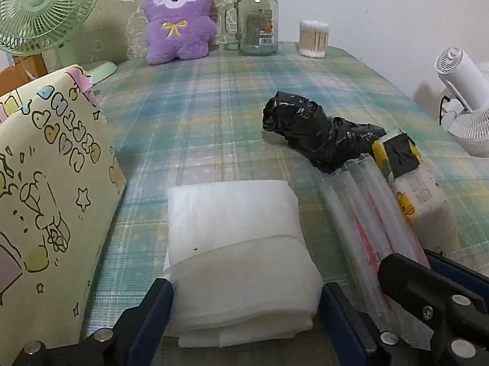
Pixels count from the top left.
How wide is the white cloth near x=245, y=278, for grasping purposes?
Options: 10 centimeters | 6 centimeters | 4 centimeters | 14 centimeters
6 centimeters
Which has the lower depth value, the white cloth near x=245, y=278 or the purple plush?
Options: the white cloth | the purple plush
the white cloth
